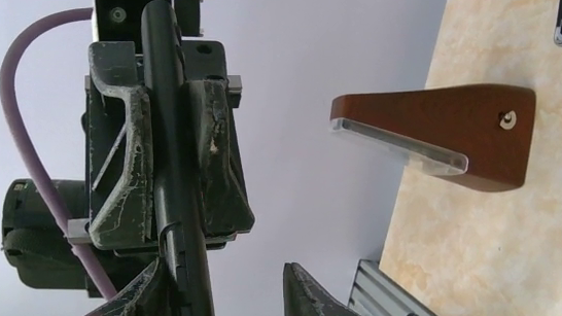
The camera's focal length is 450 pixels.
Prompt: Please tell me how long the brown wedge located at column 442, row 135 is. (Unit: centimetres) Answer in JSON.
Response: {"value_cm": 17.4}

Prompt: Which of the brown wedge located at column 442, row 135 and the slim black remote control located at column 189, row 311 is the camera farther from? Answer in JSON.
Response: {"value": "brown wedge"}

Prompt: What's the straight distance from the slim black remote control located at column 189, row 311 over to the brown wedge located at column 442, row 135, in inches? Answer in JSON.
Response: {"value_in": 15.9}

